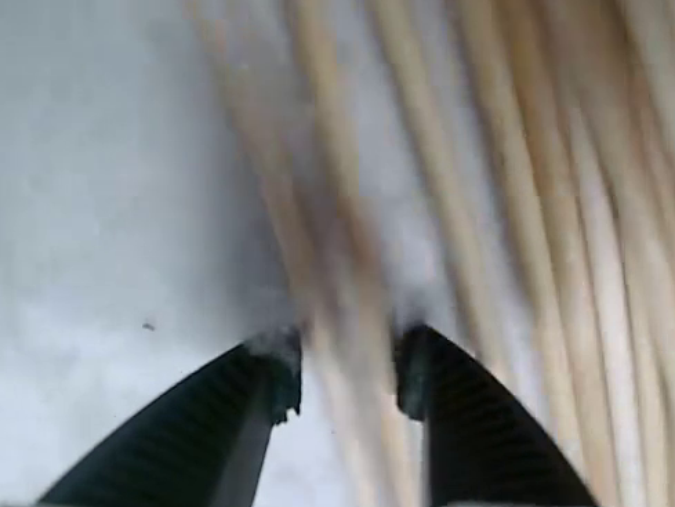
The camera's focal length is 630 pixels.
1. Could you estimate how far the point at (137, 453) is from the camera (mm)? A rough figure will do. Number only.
92
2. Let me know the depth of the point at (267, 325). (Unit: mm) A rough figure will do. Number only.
140
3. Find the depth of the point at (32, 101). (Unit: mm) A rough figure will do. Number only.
115
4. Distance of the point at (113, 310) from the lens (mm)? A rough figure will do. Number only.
137
